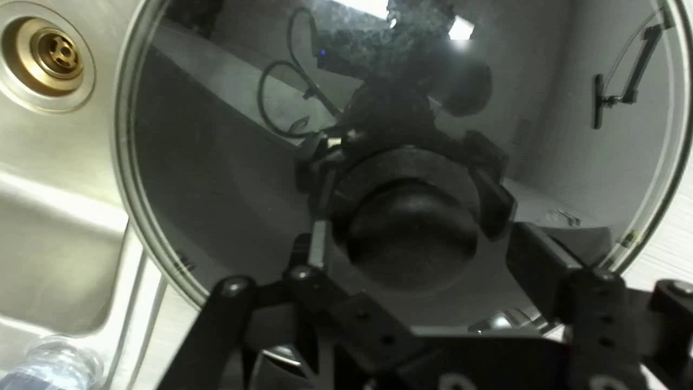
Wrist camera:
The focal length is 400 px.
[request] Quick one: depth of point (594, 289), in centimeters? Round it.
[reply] 11 cm
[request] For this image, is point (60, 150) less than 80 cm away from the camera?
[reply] yep
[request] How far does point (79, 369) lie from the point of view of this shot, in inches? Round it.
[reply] 14 in
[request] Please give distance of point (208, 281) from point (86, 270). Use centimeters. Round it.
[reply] 27 cm
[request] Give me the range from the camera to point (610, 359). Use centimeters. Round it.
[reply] 8 cm
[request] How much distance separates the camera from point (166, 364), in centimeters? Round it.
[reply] 39 cm
